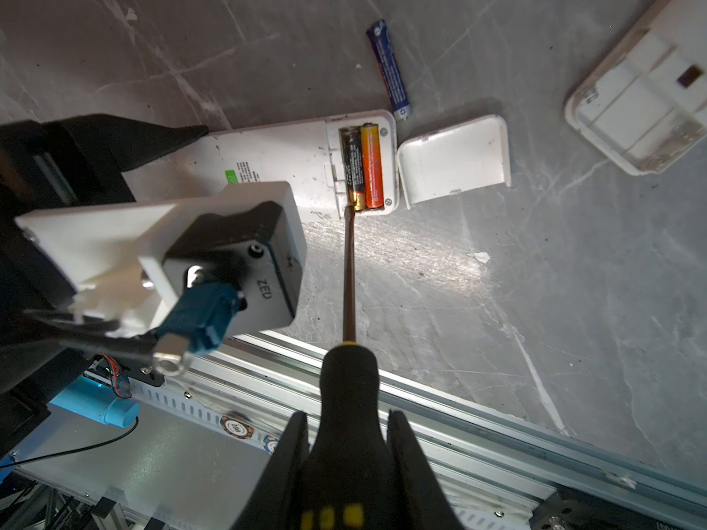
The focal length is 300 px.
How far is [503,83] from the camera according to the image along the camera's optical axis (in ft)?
0.484

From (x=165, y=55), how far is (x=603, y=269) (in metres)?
0.289

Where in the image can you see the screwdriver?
(349, 284)

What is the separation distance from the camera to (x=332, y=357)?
0.320ft

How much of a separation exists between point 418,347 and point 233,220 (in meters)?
0.189

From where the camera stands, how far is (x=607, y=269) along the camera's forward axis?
18.1 cm

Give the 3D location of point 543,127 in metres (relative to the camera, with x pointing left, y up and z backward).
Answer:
(-0.097, 0.066, -0.153)

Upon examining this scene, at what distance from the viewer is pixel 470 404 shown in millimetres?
258

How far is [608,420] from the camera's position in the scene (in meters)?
0.235

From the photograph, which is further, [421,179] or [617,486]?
[617,486]

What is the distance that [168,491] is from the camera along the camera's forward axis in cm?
49.6

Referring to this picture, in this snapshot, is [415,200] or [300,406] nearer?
[415,200]

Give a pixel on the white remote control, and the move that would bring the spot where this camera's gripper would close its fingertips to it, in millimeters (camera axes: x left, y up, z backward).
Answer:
(282, 156), offset (38, 107, -75)

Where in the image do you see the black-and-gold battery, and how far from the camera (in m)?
[351, 167], 0.169 m

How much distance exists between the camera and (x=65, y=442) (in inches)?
19.60

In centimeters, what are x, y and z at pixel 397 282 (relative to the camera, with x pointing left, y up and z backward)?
(-3.1, -1.1, -21.5)

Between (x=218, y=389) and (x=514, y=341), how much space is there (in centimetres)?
29.8

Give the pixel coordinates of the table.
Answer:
(576,275)

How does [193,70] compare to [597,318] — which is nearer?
[193,70]

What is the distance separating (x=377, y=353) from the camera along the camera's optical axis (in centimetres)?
25.2

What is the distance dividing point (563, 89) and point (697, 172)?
0.078m
